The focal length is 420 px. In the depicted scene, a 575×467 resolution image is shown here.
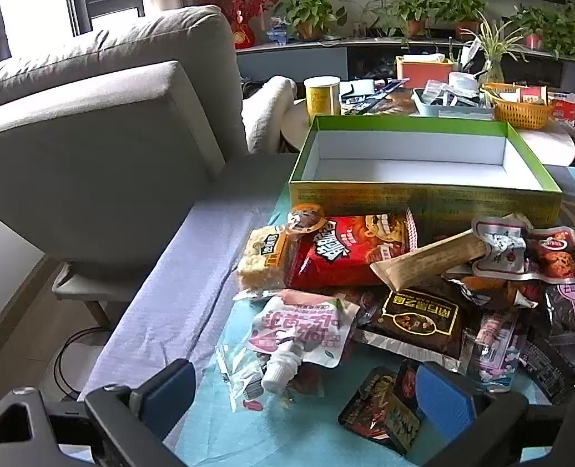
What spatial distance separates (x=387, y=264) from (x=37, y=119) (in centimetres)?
52.7

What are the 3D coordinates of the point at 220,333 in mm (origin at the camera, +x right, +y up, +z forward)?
(-57, -83, 339)

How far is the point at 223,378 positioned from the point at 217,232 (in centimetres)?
22.3

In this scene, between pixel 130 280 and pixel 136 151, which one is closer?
pixel 136 151

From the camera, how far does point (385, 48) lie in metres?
2.220

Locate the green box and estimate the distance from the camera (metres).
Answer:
[420, 159], 0.569 metres

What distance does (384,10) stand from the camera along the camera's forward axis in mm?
2197

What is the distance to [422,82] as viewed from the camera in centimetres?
118.4

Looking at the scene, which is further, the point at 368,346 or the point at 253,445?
the point at 368,346

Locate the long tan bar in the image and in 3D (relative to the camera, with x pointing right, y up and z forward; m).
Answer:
(431, 259), at (0.116, -0.020, 0.320)

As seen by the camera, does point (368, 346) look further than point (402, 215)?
No

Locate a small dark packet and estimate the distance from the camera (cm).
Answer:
(384,409), 25.9 cm

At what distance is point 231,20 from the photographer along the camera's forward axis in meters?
2.238

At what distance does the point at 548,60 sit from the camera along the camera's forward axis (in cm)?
203.1

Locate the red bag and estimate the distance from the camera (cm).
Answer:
[348, 248], 35.2 cm

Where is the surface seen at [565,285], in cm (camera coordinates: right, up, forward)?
(23.0, -3.8, 28.7)

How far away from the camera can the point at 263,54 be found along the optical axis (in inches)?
90.03

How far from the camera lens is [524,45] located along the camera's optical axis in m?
2.091

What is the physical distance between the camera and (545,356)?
0.853 feet

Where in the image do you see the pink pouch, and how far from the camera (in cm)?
[303, 331], 27.4 cm

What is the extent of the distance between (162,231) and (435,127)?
1.785 feet

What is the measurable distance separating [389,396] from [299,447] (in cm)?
7.2
